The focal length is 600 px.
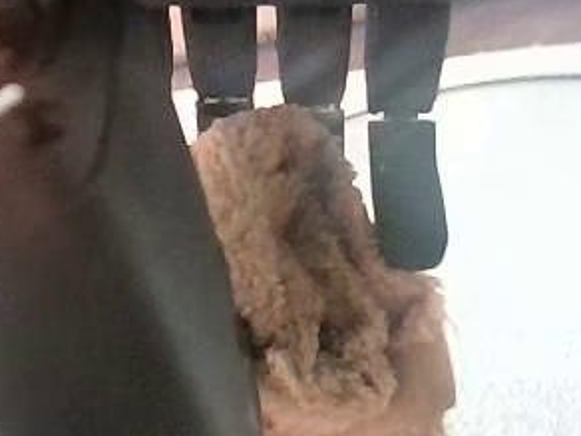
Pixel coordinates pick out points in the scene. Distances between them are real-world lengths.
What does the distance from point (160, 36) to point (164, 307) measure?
0.033 meters

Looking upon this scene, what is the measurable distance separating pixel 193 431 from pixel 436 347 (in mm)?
55

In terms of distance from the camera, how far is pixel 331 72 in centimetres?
13.0

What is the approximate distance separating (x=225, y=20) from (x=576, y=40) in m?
0.919

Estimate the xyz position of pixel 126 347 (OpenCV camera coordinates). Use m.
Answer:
(-0.019, 0.015, 0.070)

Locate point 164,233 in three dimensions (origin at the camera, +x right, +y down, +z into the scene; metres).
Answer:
(-0.015, 0.002, 0.069)

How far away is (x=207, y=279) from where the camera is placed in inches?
3.17

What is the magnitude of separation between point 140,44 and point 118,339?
0.033m

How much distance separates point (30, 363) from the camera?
0.219 ft

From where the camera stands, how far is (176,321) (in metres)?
0.073

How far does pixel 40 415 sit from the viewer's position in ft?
0.238

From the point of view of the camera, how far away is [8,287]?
6.0 cm

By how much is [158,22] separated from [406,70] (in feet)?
0.182

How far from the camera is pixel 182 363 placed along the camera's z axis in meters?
0.077

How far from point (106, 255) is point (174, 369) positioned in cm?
2.0

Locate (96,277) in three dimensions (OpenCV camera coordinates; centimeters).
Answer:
(-2.1, 0.6, 6.4)

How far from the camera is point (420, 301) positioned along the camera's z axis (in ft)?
0.386

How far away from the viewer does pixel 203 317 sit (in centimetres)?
7.9
